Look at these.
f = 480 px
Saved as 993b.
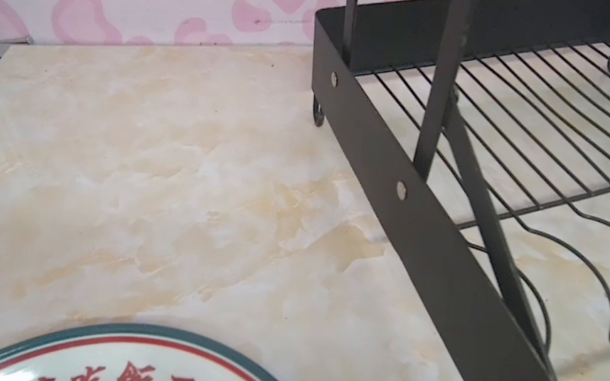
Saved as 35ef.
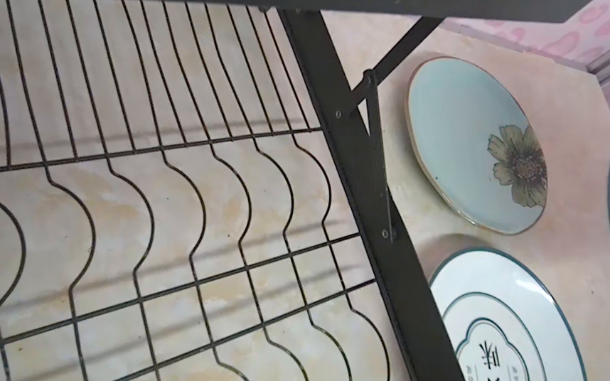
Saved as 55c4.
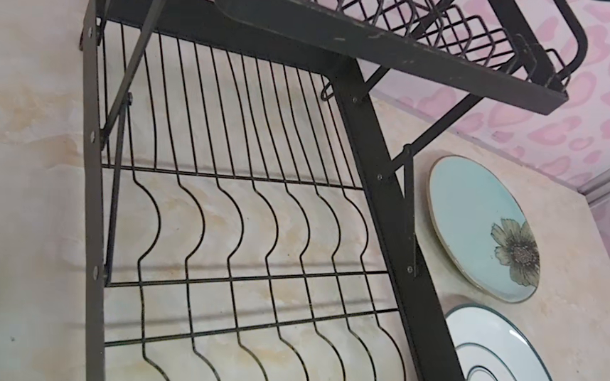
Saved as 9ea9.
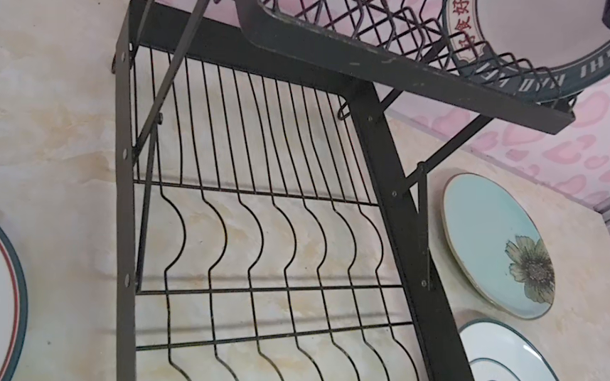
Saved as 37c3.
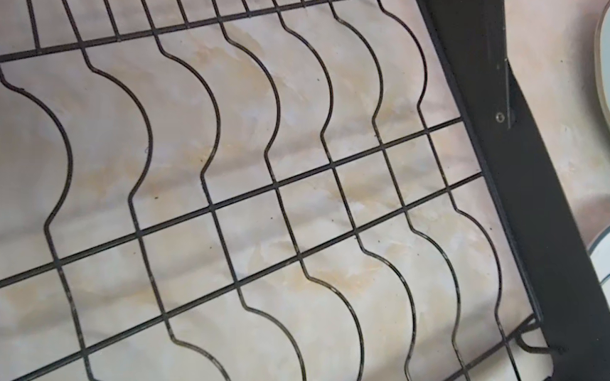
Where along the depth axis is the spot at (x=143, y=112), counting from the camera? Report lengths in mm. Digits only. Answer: 241
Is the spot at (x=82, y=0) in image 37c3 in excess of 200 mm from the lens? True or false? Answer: True
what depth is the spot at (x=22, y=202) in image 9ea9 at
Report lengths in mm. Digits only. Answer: 368
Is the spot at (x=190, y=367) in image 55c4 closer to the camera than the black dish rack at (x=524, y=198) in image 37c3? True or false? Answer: False
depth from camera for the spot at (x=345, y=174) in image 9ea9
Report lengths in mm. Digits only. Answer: 558
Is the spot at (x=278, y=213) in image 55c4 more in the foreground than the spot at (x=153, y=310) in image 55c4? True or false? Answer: False
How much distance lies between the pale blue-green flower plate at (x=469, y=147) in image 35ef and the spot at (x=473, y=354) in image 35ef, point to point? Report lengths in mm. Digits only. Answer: 212
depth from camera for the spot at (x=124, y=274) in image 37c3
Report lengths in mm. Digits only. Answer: 231
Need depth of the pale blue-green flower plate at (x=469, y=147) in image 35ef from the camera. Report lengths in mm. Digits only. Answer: 524
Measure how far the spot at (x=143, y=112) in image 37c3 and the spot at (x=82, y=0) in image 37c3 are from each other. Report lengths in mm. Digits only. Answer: 64
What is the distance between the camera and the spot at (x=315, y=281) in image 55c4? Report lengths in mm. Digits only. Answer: 448
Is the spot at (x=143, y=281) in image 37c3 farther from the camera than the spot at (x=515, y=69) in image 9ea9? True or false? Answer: False
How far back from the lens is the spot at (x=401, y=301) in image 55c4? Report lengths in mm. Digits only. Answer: 461
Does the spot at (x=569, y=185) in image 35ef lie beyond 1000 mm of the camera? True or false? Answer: False
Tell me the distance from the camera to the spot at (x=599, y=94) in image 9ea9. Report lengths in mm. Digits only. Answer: 698
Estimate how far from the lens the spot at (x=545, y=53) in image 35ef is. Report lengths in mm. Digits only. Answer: 725
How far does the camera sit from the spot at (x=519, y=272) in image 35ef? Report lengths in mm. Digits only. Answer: 469
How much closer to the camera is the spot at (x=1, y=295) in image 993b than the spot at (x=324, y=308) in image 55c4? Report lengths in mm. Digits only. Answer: 195
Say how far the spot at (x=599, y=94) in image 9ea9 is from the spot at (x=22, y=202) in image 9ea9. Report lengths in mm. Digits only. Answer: 750
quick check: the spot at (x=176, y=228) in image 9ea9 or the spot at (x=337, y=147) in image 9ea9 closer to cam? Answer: spot at (x=176, y=228) in image 9ea9
